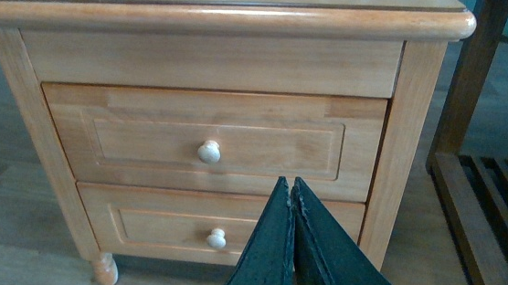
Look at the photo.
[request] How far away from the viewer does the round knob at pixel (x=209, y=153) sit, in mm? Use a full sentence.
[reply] The distance between the lens and the round knob at pixel (x=209, y=153) is 396mm.
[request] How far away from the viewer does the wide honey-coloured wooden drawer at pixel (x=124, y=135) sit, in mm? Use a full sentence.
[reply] The distance between the lens and the wide honey-coloured wooden drawer at pixel (x=124, y=135) is 421mm.
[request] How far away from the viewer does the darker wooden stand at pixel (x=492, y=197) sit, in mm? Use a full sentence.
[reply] The distance between the lens and the darker wooden stand at pixel (x=492, y=197) is 709mm.
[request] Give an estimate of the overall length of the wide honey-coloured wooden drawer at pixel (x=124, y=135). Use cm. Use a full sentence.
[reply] The real-world length of the wide honey-coloured wooden drawer at pixel (x=124, y=135) comes to approximately 36.9cm.
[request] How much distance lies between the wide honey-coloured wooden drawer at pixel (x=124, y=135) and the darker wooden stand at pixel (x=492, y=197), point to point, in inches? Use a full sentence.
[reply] The vector from the wide honey-coloured wooden drawer at pixel (x=124, y=135) to the darker wooden stand at pixel (x=492, y=197) has a length of 27.5in.
